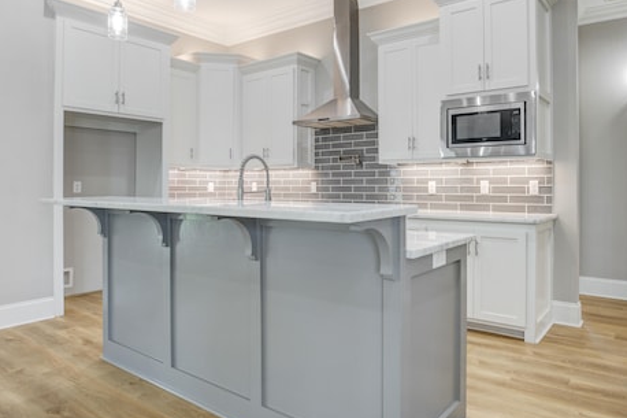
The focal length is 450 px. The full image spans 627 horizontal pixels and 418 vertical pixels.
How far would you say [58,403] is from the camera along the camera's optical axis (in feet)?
8.45

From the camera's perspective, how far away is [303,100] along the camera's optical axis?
5109mm

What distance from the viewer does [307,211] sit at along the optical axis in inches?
57.6

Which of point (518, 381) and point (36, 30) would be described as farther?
point (36, 30)

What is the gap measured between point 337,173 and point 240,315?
9.78ft

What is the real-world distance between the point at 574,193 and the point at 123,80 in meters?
4.18

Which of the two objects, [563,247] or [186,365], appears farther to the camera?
[563,247]

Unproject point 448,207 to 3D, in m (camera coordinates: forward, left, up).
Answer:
(4.16, -1.27, 0.02)

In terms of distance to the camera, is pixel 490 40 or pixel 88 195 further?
pixel 88 195

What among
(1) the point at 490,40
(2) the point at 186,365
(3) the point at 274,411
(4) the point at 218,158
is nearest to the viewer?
(3) the point at 274,411

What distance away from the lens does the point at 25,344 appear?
3.51 metres

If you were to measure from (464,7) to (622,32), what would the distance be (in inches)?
79.6

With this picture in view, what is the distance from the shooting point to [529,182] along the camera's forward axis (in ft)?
12.0

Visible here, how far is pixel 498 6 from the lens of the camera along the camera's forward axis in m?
3.25

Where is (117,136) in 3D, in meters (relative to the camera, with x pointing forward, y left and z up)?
(5.11, 2.10, 0.80)

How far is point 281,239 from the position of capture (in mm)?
2022

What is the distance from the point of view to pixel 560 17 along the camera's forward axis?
340cm

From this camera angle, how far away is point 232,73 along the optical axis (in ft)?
18.2

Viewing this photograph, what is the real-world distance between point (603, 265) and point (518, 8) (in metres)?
2.80

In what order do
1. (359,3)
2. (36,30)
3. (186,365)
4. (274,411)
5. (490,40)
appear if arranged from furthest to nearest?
(359,3) → (36,30) → (490,40) → (186,365) → (274,411)

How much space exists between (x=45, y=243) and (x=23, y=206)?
0.36 metres

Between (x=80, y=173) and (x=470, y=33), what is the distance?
13.2ft

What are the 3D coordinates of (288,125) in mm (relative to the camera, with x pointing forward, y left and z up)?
(5127, 275, 951)
